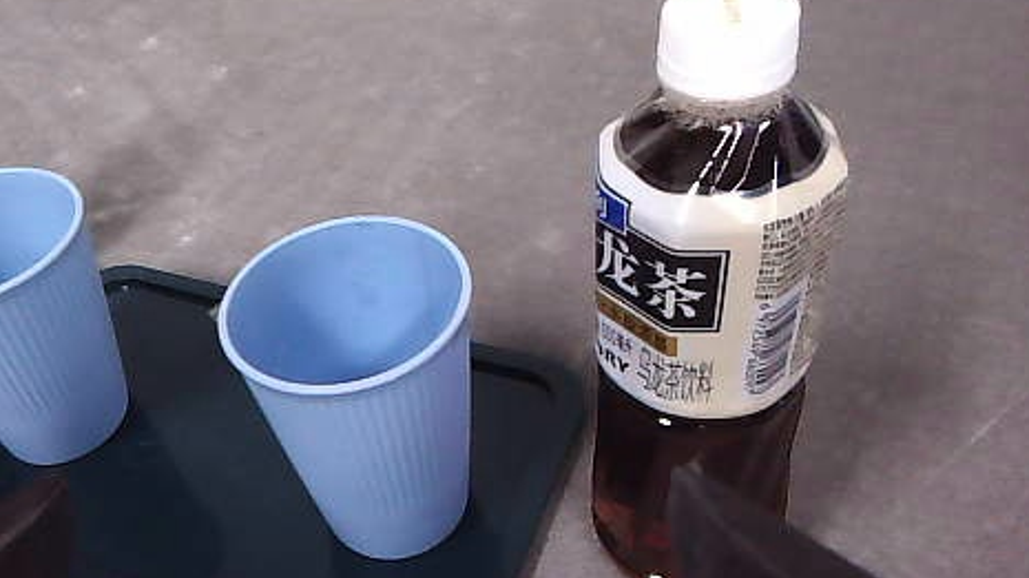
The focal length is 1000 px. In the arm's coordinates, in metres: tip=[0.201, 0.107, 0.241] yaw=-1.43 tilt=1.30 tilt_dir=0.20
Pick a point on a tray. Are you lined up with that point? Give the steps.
Tray: at (206, 543)
Going straight down, the gripper lands: below the image
Offset right in the image ≈ -0.106 m
Offset up in the image ≈ 0.162 m
Image right, in the arm's axes = (cos(yaw), sin(yaw)) = (cos(-1.43), sin(-1.43)) = (0.140, -0.990)
Image up, in the arm's axes = (-sin(yaw), cos(yaw)) = (0.990, 0.140)
Move = offset right × image right + offset up × image up = -0.106 × (0.140, -0.990) + 0.162 × (0.990, 0.140) = (0.146, 0.128) m
New position = tip + move = (0.201, 0.107) + (0.146, 0.128) = (0.347, 0.235) m
Length of the move = √(0.146² + 0.128²) = 0.194 m
Lined up (within 0.02 m)? 0.194 ≥ 0.02, so no
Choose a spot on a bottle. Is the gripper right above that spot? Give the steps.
Bottle: at (722, 178)
Going straight down, the gripper lands: below the image
Offset right in the image ≈ 0.074 m
Offset up in the image ≈ 0.116 m
Image right, in the arm's axes = (cos(yaw), sin(yaw)) = (cos(-1.43), sin(-1.43)) = (0.140, -0.990)
Image up, in the arm's axes = (-sin(yaw), cos(yaw)) = (0.990, 0.140)
Move = offset right × image right + offset up × image up = 0.074 × (0.140, -0.990) + 0.116 × (0.990, 0.140) = (0.125, -0.057) m
New position = tip + move = (0.201, 0.107) + (0.125, -0.057) = (0.326, 0.050) m
Length of the move = √(0.125² + (-0.057)²) = 0.137 m
Lined up (within 0.02 m)? 0.137 ≥ 0.02, so no
